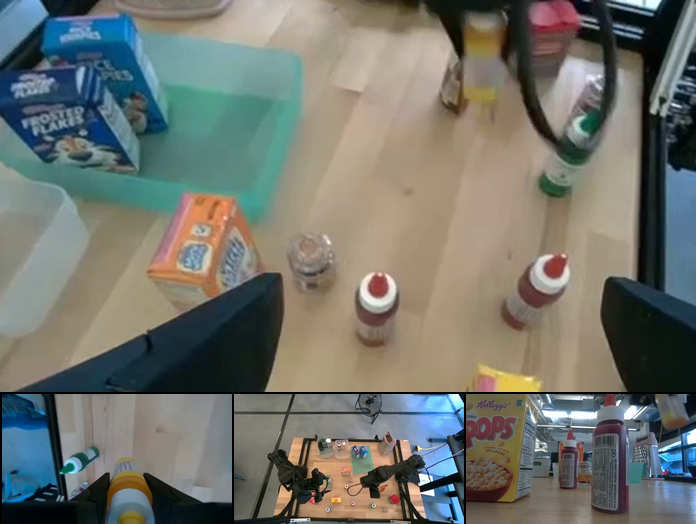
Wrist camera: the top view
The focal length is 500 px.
| camera distance difference the surface at (591, 31) vs the surface at (204, 270) (centimetres) | 28.7 |
| farther from camera (the orange carton at (200, 248) vs the surface at (344, 152)) | surface at (344, 152) |
| depth of the surface at (204, 276) (centimetres) | 35.1 |
